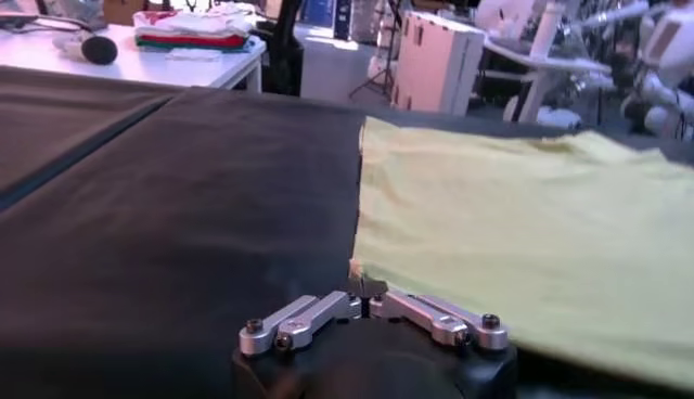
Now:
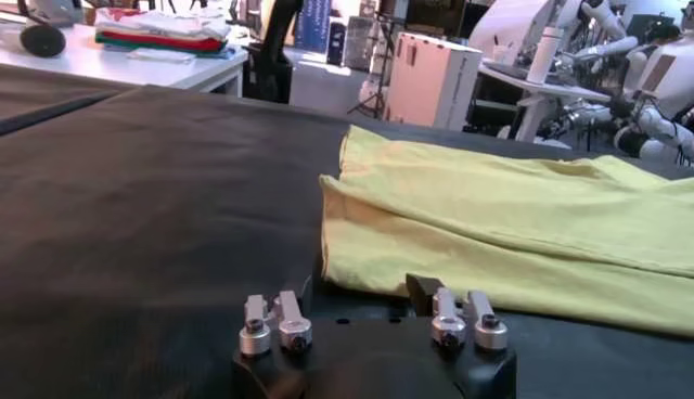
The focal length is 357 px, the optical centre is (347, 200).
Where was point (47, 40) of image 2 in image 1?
[101, 49]
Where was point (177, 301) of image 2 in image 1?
[265, 250]
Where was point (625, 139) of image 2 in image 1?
[629, 108]
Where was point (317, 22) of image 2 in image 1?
out of view
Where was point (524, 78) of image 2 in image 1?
[527, 54]
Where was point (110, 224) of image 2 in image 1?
[207, 203]
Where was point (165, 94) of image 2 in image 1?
[209, 95]
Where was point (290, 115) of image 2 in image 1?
[314, 109]
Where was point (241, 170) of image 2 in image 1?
[285, 159]
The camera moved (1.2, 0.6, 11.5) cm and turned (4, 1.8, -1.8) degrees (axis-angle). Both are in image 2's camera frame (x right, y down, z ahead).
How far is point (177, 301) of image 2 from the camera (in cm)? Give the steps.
Same point in image 1: (265, 250)
Lens distortion: small
Without the rotation = (265, 250) rotated by (-4, -1.8, 1.8) degrees = (250, 273)
Shift in x = 250 − 177 = 73 px
Pixels from centre = 250 − 347 = -97 px
Depth = (focal length × move right − pixels from centre × move ahead) ÷ shift = (357 × 1.2 − (-97) × 11.5) ÷ 73 = (428.4 − (-1115.5)) ÷ 73 = 1543.9 ÷ 73 = 21.1 cm
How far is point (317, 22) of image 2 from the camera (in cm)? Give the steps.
Same point in image 1: out of view, so can't triangulate
Estimated depth ≈ 685.4 cm
